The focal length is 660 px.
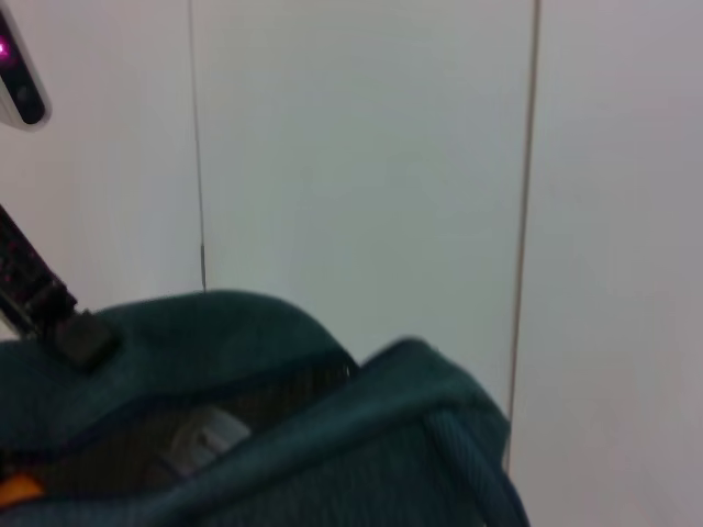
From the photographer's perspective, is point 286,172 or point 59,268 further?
point 59,268

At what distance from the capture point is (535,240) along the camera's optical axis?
1.389 ft

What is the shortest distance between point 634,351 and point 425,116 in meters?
0.206

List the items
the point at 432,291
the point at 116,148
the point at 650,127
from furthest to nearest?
1. the point at 116,148
2. the point at 432,291
3. the point at 650,127

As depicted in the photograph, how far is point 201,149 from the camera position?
0.670 metres

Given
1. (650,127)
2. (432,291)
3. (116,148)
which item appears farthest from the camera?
(116,148)

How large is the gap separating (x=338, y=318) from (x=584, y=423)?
0.715 ft

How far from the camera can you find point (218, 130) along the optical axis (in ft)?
2.111

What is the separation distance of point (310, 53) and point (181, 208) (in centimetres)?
25.8

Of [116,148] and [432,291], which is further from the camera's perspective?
[116,148]

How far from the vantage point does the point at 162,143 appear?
0.721 metres

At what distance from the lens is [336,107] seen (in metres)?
0.523

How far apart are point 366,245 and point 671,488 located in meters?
0.265

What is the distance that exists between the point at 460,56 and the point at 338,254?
188 mm

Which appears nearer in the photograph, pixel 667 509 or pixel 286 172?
pixel 667 509

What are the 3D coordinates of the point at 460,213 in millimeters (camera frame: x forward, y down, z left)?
(456, -36, -70)

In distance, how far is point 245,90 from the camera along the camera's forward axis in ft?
1.976

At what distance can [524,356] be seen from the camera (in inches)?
17.30

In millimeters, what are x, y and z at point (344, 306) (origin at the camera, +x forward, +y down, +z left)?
(551, 34, 12)

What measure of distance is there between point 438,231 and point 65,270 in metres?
0.691

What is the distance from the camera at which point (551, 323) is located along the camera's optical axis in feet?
1.389

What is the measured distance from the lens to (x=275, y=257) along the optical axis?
60.9 centimetres

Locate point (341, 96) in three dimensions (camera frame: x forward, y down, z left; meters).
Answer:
(0.518, -0.132, 0.014)
